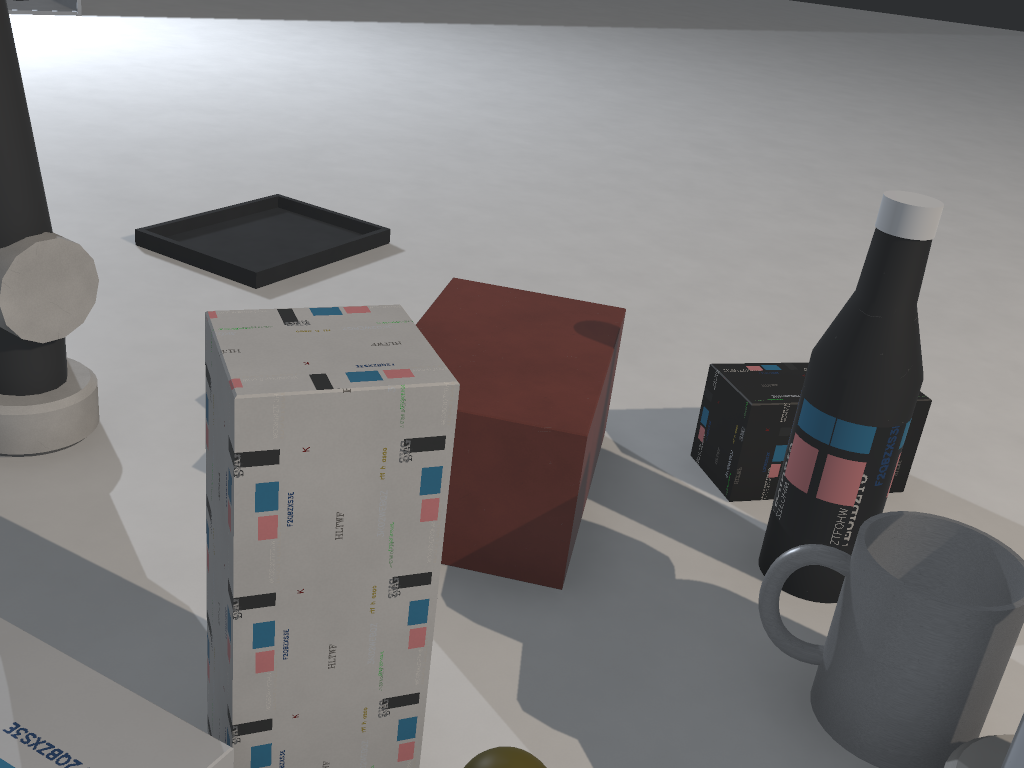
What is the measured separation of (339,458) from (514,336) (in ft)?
1.054

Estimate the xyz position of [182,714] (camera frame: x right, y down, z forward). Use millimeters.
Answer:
(-148, 148, 485)

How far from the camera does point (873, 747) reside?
1.651 feet

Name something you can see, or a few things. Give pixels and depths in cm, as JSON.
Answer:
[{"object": "box", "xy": [323, 532], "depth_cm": 36.8}, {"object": "bottle", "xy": [855, 401], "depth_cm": 56.8}]

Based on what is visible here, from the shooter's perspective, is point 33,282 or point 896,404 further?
point 33,282

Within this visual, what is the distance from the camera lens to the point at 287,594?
37.4cm

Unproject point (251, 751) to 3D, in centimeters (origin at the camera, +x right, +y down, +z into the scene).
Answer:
(-9.6, 13.6, 39.9)

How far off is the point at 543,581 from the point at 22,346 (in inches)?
13.43

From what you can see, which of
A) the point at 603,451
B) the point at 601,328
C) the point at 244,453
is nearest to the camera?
the point at 244,453

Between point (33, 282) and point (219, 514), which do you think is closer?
point (219, 514)

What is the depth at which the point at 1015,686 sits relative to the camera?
1.877 ft

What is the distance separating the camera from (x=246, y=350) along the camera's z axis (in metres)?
0.365

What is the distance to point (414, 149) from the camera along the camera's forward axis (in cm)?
148.5

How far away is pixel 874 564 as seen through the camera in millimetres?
485

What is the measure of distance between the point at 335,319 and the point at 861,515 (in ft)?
1.116

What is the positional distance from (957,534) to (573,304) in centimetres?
29.7

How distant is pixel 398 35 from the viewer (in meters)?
2.428

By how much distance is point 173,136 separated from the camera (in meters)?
1.398
